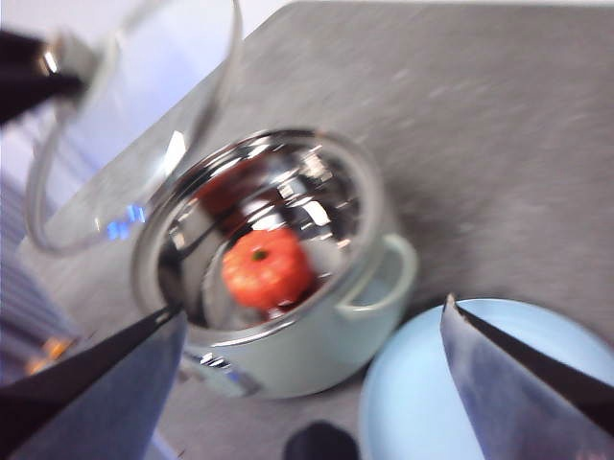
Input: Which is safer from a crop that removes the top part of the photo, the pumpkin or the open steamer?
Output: The open steamer.
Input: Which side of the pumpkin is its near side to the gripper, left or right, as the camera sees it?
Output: Right.
